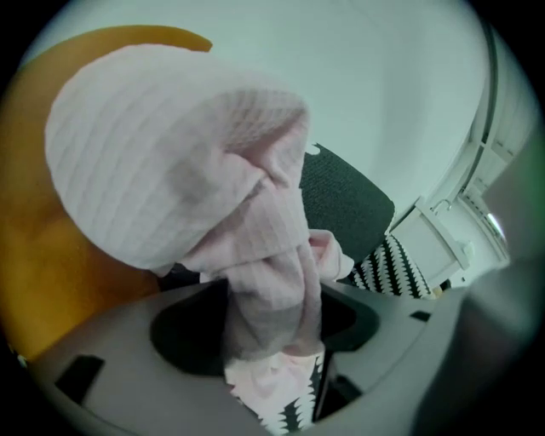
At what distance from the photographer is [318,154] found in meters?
0.164

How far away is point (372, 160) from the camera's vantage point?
25.0 centimetres

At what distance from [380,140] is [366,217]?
18.7 cm

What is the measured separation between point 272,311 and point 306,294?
2.1 cm

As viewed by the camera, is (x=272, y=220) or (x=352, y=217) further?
(x=352, y=217)

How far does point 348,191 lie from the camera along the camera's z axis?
21.1cm

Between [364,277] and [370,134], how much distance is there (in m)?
0.475

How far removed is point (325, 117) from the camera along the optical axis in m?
0.168

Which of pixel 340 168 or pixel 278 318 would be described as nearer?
pixel 278 318

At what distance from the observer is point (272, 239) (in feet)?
0.207

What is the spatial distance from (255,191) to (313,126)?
19.0cm

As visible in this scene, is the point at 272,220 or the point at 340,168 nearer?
the point at 272,220

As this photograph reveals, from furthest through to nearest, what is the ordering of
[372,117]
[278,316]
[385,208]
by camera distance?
[385,208] > [372,117] > [278,316]

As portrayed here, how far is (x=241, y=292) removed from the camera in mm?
64

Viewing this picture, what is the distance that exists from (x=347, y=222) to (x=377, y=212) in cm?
14.9

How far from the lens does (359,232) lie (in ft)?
0.949

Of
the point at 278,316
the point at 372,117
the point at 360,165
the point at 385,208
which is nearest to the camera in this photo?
the point at 278,316

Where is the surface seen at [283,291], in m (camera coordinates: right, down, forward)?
(0.006, 0.038, 0.061)

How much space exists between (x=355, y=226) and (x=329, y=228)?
3.75 inches

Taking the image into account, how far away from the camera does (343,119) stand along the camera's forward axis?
0.573 feet

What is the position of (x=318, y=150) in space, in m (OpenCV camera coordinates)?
(0.064, -0.096, 0.164)

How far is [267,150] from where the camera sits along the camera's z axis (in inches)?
2.45

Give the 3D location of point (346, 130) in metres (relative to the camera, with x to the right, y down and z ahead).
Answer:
(0.134, -0.159, 0.190)
